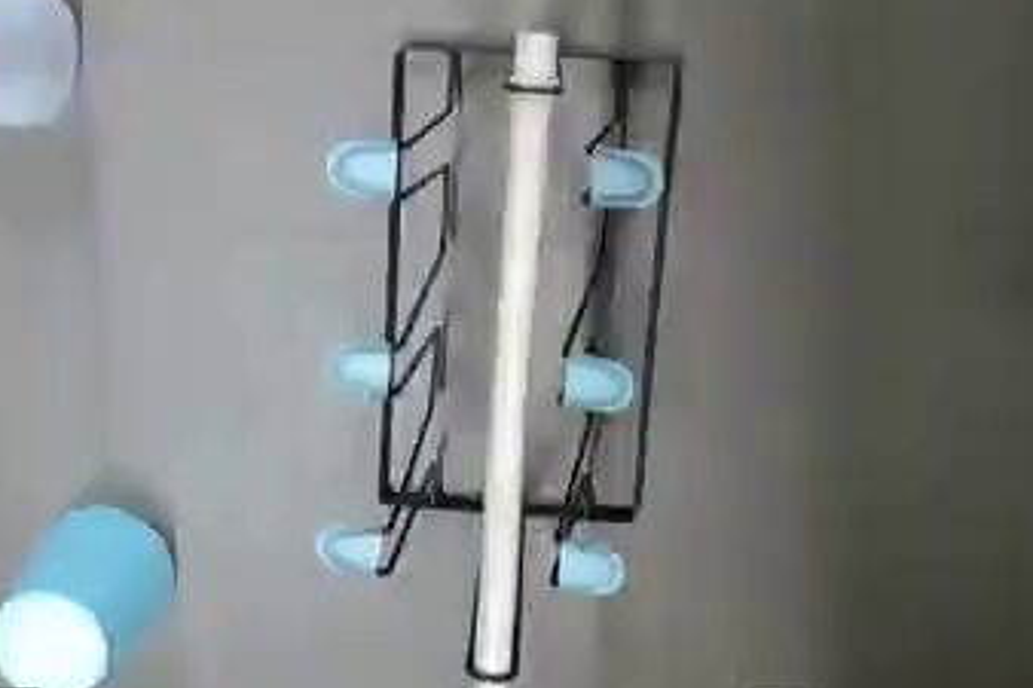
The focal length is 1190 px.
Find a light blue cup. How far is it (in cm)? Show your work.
Position in the image: (99, 585)
Edge pixels: (24, 572), (138, 637)
Size in the image = sqrt((138 - 24)^2 + (637 - 572)^2) = 131 px
True size: about 6.3 cm
Distance = focal length * true size / size in the image = 1190 * 6.3 / 131 = 57.2 cm
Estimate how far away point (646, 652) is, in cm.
62.3
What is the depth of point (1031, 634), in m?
0.610
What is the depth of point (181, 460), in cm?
61.1
